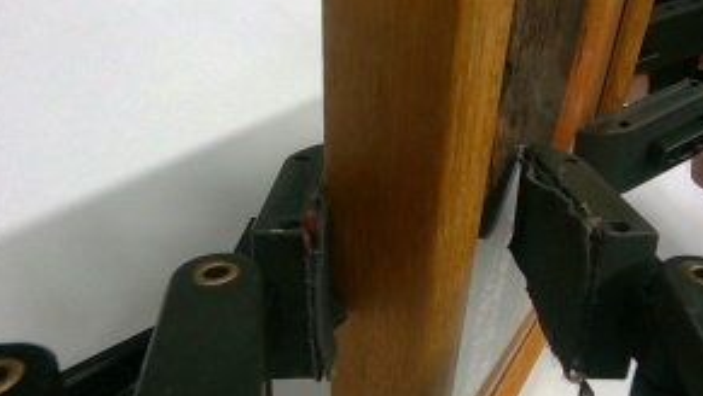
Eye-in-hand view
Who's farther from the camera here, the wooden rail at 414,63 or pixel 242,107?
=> That's pixel 242,107.
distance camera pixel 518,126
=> Approximately 0.092 m.
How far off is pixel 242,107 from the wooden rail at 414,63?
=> I'd say 0.196 m.
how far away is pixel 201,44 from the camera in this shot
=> 0.268 m.
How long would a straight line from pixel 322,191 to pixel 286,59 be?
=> Roughly 0.216 m.
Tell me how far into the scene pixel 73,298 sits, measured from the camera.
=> Somewhere near 0.166 m.
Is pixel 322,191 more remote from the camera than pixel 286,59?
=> No.
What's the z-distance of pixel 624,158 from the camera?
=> Looks like 0.142 m.
